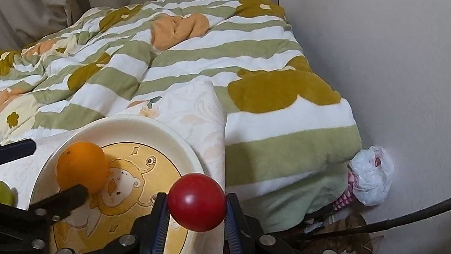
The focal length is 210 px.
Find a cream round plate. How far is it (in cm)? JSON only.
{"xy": [147, 156], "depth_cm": 22.0}
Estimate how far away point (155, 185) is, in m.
0.202
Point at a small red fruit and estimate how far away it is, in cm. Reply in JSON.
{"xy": [195, 198], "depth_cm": 10.3}
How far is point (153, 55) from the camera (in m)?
0.639
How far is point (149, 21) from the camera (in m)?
0.756
